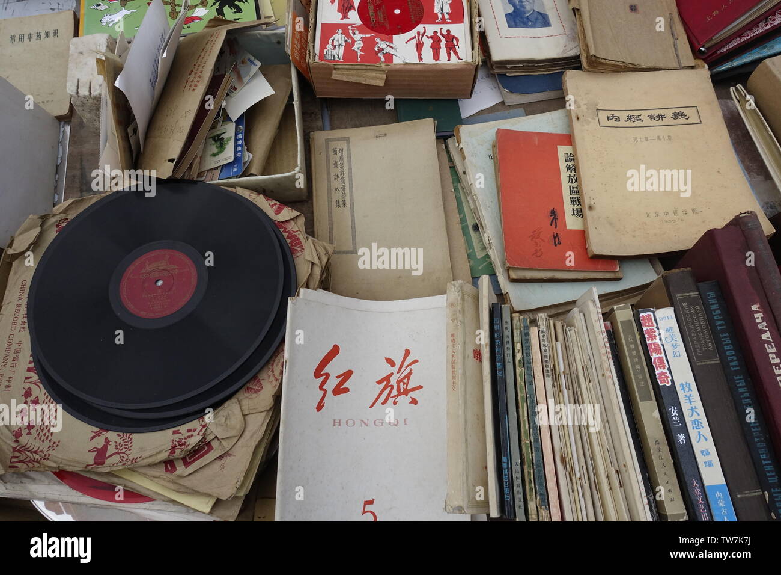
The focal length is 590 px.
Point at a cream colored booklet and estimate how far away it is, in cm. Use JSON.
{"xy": [465, 405], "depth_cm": 47.2}
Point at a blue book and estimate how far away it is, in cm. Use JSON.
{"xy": [502, 411], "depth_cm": 47.0}
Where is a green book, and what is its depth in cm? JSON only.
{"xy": [523, 421], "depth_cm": 47.0}
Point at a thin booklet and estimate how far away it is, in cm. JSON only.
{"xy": [363, 410], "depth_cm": 53.9}
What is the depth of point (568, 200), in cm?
67.2
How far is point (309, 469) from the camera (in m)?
0.498
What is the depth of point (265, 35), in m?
0.719
